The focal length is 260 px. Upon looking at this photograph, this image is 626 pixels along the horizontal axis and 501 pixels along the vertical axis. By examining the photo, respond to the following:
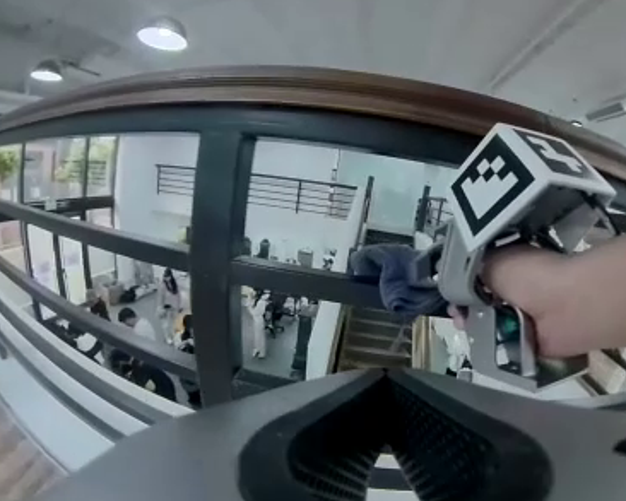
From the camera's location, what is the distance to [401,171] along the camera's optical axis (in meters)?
7.246

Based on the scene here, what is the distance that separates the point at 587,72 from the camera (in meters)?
1.938

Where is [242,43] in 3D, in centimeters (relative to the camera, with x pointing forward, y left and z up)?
(437.8, 163.1, 402.7)

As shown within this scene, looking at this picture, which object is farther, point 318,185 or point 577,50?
point 318,185

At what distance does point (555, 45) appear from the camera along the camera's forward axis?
1.892 m

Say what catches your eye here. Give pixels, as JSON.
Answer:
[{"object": "handrail", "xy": [260, 88]}, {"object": "cloth", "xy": [395, 277]}]

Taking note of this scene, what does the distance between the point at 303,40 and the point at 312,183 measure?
10.836ft

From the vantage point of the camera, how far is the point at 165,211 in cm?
767.3

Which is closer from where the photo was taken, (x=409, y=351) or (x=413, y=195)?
(x=409, y=351)

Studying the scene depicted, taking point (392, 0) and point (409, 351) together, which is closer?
point (392, 0)

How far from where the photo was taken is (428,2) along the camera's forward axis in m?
2.419

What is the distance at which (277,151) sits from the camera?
6735 mm

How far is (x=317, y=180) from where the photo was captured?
677.3cm

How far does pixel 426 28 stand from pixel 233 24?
3345 millimetres

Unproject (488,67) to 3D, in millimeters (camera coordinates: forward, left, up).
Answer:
(3352, -3031, 3442)

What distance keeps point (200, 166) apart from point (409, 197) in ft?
25.426

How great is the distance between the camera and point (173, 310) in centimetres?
534.9

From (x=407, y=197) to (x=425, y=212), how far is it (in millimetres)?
1767
